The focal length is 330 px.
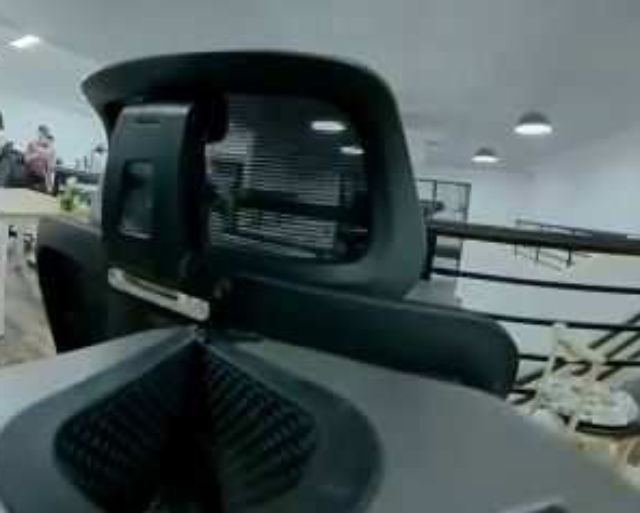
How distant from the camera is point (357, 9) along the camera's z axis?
10.131 ft

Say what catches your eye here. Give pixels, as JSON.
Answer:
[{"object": "black railing", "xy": [584, 241]}]

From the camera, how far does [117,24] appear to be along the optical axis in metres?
2.214

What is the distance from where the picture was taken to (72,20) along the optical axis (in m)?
1.786

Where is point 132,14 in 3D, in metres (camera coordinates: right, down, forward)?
(-1.728, -2.402, 2.271)

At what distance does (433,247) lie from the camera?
164.3 cm

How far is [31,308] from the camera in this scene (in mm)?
1702

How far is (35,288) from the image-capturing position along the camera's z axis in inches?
77.07

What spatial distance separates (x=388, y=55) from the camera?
3908 millimetres

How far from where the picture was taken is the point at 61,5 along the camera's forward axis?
1611 mm

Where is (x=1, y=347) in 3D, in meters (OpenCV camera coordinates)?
(-1.608, 0.626, 1.236)
